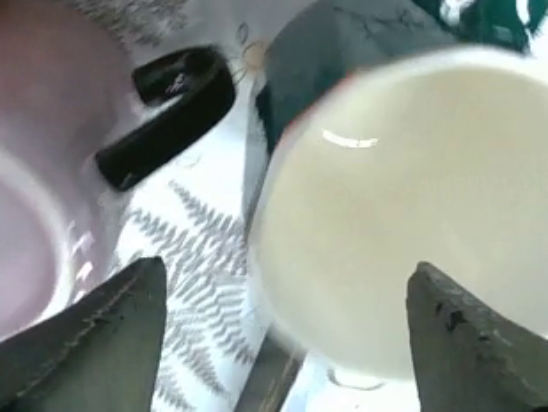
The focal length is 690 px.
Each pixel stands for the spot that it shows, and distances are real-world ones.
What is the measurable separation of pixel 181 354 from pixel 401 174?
0.163m

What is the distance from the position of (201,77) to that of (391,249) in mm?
73

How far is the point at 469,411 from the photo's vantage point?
0.097m

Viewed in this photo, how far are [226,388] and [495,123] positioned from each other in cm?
20.3

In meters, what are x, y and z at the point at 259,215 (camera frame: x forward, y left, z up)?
(0.139, 0.003, -0.002)

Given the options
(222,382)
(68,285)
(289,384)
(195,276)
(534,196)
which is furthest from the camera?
(222,382)

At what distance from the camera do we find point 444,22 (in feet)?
0.498

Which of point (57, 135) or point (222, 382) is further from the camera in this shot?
point (222, 382)

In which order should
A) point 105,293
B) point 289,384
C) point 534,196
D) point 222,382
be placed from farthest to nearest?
point 222,382
point 289,384
point 534,196
point 105,293

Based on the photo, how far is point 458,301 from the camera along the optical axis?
115 mm

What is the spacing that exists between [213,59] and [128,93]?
3.3cm

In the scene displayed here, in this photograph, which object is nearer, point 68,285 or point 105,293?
point 105,293

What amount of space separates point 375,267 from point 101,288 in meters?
0.073

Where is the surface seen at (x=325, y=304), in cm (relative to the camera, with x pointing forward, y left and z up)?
(16.2, -1.2, -2.3)

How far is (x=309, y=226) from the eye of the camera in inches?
6.26

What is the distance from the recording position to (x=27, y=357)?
9.1 cm

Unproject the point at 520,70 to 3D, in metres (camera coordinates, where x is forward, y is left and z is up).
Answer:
(0.128, -0.046, 0.026)

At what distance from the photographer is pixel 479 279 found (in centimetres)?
16.9

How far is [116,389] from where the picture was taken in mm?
110

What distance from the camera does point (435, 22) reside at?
0.154 m

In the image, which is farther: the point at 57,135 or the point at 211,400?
the point at 211,400

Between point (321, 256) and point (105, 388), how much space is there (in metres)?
0.070

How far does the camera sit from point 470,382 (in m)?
0.095
